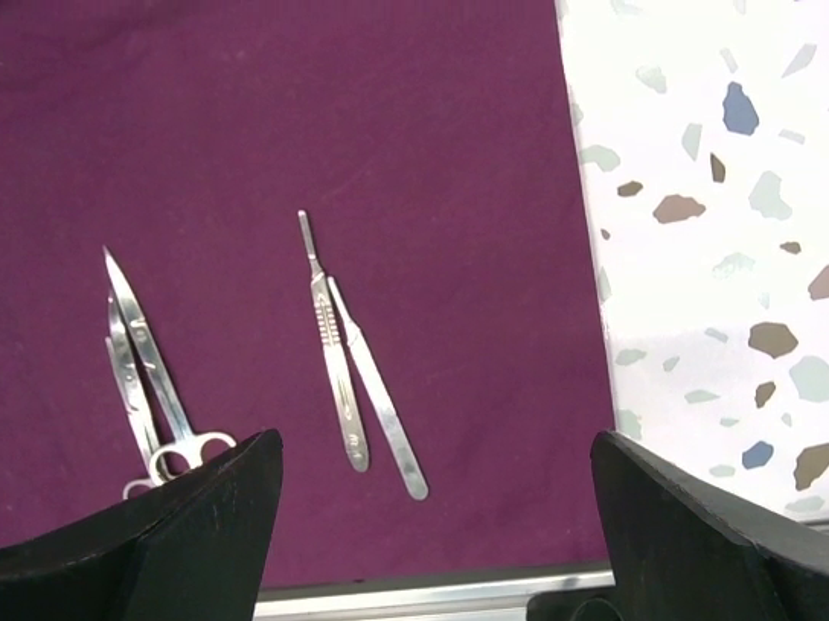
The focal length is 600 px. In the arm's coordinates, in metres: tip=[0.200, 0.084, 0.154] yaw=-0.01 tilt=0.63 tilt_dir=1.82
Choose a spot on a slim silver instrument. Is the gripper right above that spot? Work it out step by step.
Slim silver instrument: at (354, 434)
Where the gripper would land: (494, 332)
Offset right in the picture ≈ -0.072 m
Offset up in the picture ≈ -0.057 m
Picture right, in the arm's axes = (cos(yaw), sin(yaw)) = (cos(-0.01), sin(-0.01)) = (1.000, -0.010)
Picture up, in the arm's axes = (-sin(yaw), cos(yaw)) = (0.010, 1.000)
Move = offset right × picture right + offset up × picture up = -0.072 × (1.000, -0.010) + (-0.057) × (0.010, 1.000) = (-0.073, -0.056) m
Goal = tip + move = (0.200, 0.084) + (-0.073, -0.056) = (0.127, 0.028) m
Length of the move = √((-0.073)² + (-0.056)²) = 0.092 m
Lined up (within 0.02 m)? 0.092 ≥ 0.02, so no
